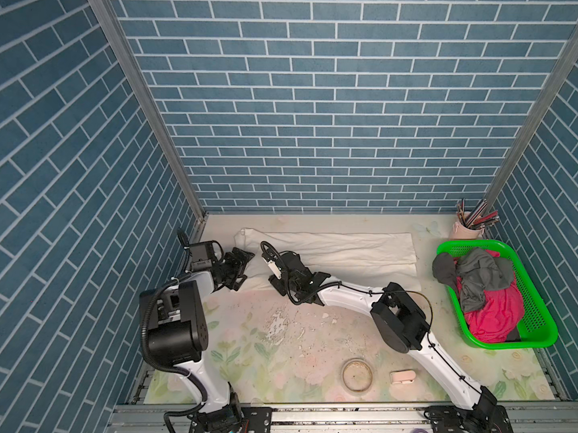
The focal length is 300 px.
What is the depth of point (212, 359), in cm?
86.2
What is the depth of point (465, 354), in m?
0.87
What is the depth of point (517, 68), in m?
0.84
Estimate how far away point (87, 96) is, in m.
0.69
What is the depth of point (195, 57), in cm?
81.6
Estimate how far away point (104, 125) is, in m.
0.74
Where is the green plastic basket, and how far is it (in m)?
(540, 329), 0.863 m
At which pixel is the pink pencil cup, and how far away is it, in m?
(458, 231), 1.064 m
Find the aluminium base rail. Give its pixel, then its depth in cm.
(558, 423), 77.3 cm
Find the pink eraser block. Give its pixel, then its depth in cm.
(397, 377), 80.9 cm
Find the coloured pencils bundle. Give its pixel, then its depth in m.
(476, 216), 1.072 m
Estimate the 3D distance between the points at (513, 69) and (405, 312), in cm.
76.5
